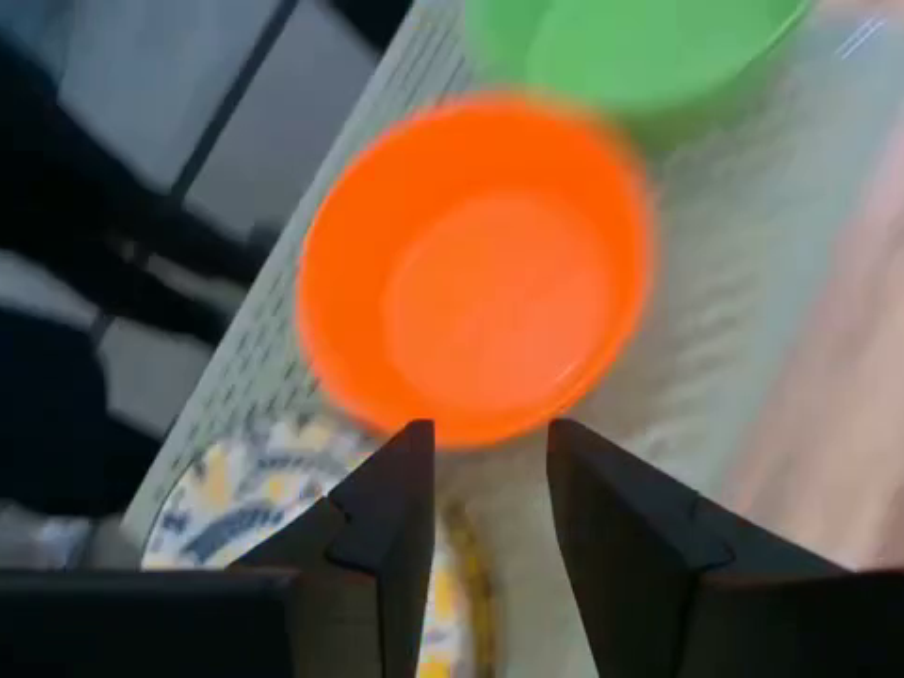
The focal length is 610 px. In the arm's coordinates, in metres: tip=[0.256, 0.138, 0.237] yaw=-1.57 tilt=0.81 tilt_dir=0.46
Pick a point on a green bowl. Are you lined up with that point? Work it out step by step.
Green bowl: at (663, 63)
Going straight down, the gripper lands at: (613, 507)
Offset right in the image ≈ 0.039 m
Offset up in the image ≈ 0.161 m
Image right, in the arm's axes = (cos(yaw), sin(yaw)) = (cos(-1.57), sin(-1.57)) = (0.001, -1.000)
Image up, in the arm's axes = (-sin(yaw), cos(yaw)) = (1.000, 0.001)
Move = offset right × image right + offset up × image up = 0.039 × (0.001, -1.000) + 0.161 × (1.000, 0.001) = (0.161, -0.039) m
New position = tip + move = (0.256, 0.138) + (0.161, -0.039) = (0.417, 0.099) m
Distance to move = √(0.161² + (-0.039)²) = 0.166 m
Lined up (within 0.02 m)? 0.166 ≥ 0.02, so no
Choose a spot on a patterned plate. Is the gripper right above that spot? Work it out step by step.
Patterned plate: at (260, 477)
Going straight down, the gripper lands at: (613, 507)
Offset right in the image ≈ -0.108 m
Offset up in the image ≈ 0.010 m
Image right, in the arm's axes = (cos(yaw), sin(yaw)) = (cos(-1.57), sin(-1.57)) = (0.001, -1.000)
Image up, in the arm's axes = (-sin(yaw), cos(yaw)) = (1.000, 0.001)
Move = offset right × image right + offset up × image up = -0.108 × (0.001, -1.000) + 0.010 × (1.000, 0.001) = (0.010, 0.108) m
New position = tip + move = (0.256, 0.138) + (0.010, 0.108) = (0.266, 0.246) m
Distance to move = √(0.010² + 0.108²) = 0.108 m
Lined up (within 0.02 m)? 0.108 ≥ 0.02, so no
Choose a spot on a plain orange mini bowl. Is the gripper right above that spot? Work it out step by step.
Plain orange mini bowl: at (475, 285)
Going straight down, the gripper lands at: (613, 507)
Offset right in the image ≈ -0.039 m
Offset up in the image ≈ 0.081 m
Image right, in the arm's axes = (cos(yaw), sin(yaw)) = (cos(-1.57), sin(-1.57)) = (0.001, -1.000)
Image up, in the arm's axes = (-sin(yaw), cos(yaw)) = (1.000, 0.001)
Move = offset right × image right + offset up × image up = -0.039 × (0.001, -1.000) + 0.081 × (1.000, 0.001) = (0.081, 0.039) m
New position = tip + move = (0.256, 0.138) + (0.081, 0.039) = (0.337, 0.177) m
Distance to move = √(0.081² + 0.039²) = 0.090 m
Lined up (within 0.02 m)? 0.090 ≥ 0.02, so no
